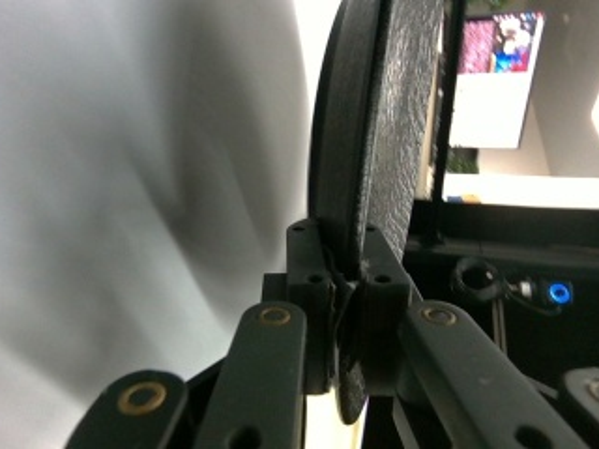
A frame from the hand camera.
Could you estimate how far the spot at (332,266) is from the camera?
9.5 cm or so.

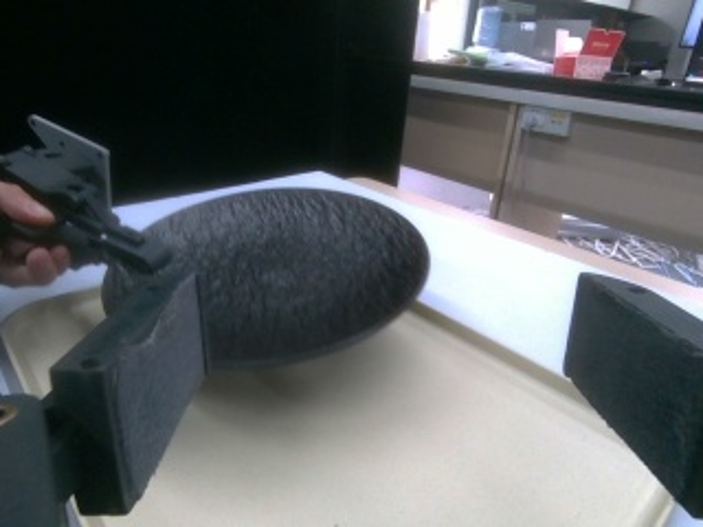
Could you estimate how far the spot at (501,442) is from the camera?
27.7 cm or so.

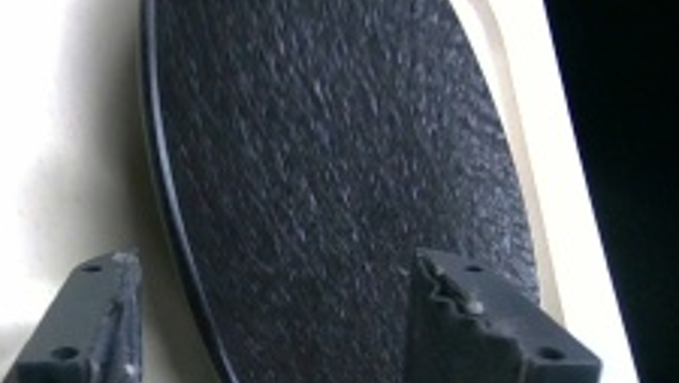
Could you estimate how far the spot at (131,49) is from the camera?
15.1 cm or so.

